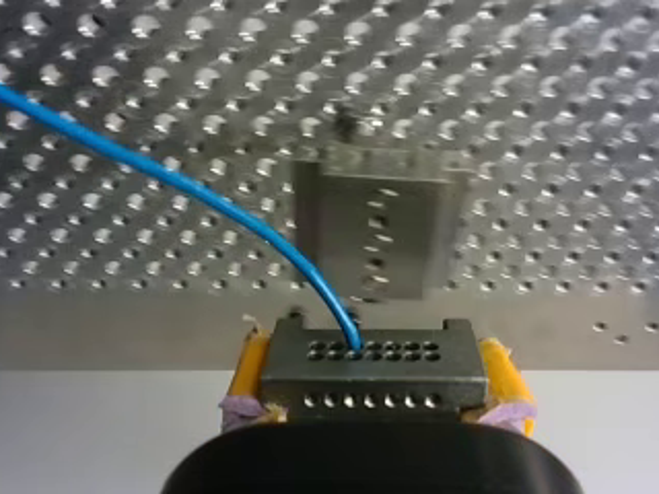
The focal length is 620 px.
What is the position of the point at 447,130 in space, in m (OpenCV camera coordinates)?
(0.051, -0.050, 0.264)

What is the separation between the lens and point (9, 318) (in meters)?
0.336

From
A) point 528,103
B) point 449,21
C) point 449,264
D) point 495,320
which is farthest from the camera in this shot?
point 495,320

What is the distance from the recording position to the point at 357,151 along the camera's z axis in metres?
0.268

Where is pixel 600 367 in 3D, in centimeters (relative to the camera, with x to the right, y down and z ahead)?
(15.9, 7.1, 35.4)

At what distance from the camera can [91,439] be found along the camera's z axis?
406 mm

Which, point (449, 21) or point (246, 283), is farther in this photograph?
point (246, 283)

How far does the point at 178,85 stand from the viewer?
0.830ft

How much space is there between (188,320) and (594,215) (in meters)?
0.212

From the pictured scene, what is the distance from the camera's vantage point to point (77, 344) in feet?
1.139

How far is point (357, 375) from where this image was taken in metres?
0.111

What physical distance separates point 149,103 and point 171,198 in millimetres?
46

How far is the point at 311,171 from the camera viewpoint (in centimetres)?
27.1

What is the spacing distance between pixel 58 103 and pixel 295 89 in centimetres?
9.5

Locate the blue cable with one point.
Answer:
[134,159]

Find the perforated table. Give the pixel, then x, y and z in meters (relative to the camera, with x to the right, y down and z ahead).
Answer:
[598, 124], at (0.114, -0.052, 0.259)

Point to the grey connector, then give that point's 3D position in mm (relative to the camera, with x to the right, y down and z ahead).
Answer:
(373, 381), at (8, 24, 110)

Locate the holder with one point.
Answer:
(377, 241)

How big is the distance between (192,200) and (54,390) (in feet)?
0.551

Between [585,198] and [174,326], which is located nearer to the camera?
[585,198]

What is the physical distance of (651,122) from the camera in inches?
10.19
